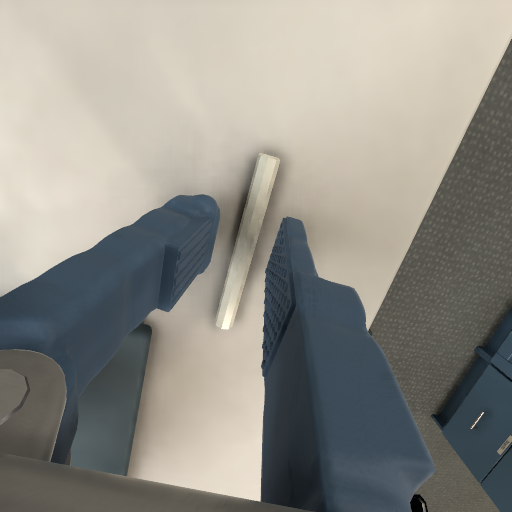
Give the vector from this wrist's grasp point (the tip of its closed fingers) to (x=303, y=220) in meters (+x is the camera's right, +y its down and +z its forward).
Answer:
(0.018, -0.014, 0.016)

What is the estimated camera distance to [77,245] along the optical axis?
152 mm

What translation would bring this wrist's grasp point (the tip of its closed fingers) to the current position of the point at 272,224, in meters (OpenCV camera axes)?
(0.001, -0.011, 0.015)

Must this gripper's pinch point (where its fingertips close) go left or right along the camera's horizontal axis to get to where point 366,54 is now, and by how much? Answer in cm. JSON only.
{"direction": "right", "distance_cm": 4.2}

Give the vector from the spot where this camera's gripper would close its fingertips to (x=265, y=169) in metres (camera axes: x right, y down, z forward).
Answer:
(-0.004, -0.035, -0.007)

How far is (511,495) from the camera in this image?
45.21 inches

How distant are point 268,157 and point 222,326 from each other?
0.097m

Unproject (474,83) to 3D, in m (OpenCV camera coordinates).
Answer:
(0.108, -0.085, 0.143)

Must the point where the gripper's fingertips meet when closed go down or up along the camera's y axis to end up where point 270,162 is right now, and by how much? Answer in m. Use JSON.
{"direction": "up", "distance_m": 0.038}

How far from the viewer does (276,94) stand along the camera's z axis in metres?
0.135

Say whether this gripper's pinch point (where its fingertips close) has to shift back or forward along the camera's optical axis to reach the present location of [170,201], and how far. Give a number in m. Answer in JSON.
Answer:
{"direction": "back", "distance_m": 0.028}

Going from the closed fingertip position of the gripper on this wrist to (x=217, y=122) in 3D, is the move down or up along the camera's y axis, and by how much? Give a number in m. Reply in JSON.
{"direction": "up", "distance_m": 0.057}

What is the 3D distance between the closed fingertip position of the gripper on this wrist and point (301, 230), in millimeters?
23

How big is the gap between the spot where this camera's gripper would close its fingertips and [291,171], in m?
0.039

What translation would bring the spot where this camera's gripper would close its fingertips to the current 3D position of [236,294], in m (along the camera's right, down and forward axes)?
(-0.019, 0.027, 0.018)

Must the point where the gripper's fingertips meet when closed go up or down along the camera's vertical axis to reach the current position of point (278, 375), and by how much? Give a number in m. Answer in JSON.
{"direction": "down", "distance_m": 0.038}

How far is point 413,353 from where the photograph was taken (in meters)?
1.394

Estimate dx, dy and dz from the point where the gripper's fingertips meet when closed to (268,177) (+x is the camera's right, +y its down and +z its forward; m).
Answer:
(-0.002, -0.032, -0.005)
